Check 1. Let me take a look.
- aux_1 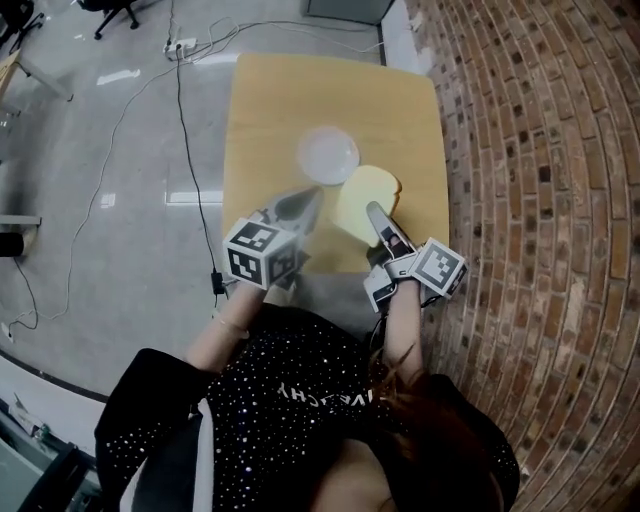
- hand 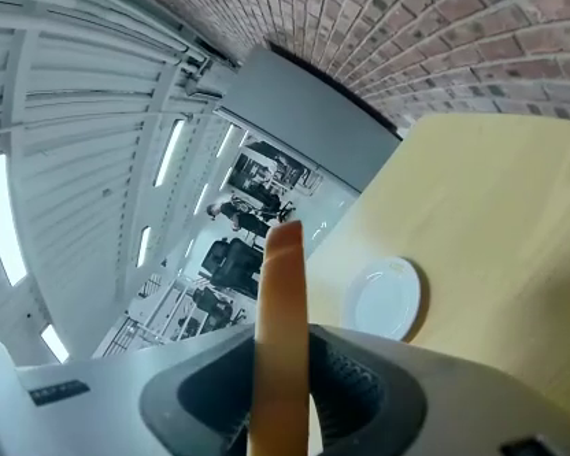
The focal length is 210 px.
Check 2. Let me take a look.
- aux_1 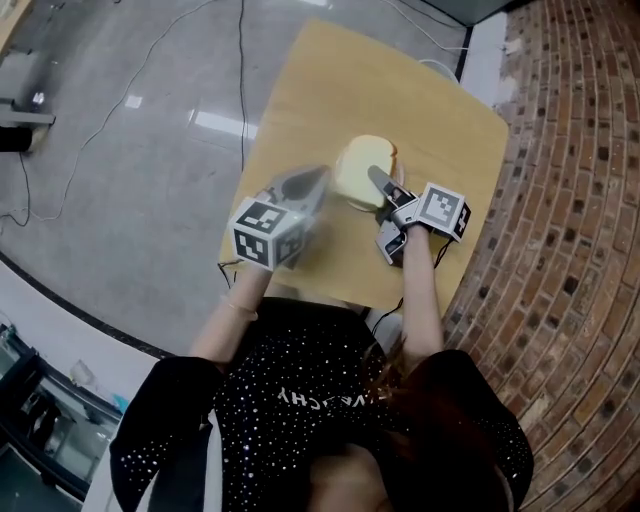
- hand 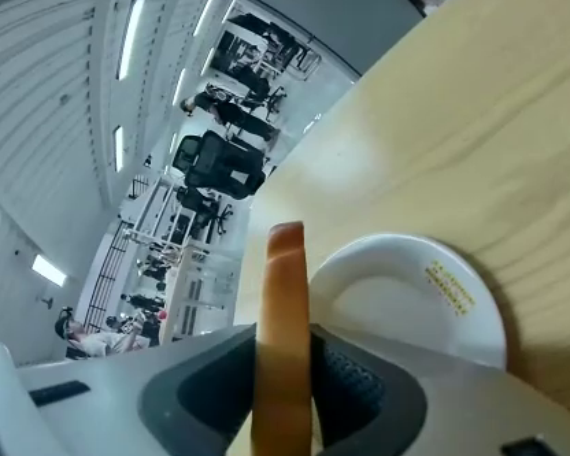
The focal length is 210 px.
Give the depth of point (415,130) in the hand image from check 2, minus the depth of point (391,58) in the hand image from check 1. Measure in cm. -43.5cm
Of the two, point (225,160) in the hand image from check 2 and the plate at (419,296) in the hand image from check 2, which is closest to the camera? the plate at (419,296) in the hand image from check 2
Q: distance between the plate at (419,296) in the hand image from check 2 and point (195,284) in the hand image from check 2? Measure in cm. roughly 465.8cm
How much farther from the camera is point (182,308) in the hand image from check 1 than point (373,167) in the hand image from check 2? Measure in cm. 456.8cm
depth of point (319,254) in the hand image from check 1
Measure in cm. roughly 60.5cm
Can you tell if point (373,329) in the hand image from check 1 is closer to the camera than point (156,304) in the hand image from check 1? yes
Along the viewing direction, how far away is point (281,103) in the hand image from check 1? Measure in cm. roughly 130.5cm
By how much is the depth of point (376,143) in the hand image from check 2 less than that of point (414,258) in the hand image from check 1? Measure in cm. 8.9cm
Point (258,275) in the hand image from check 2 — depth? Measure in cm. roughly 31.4cm
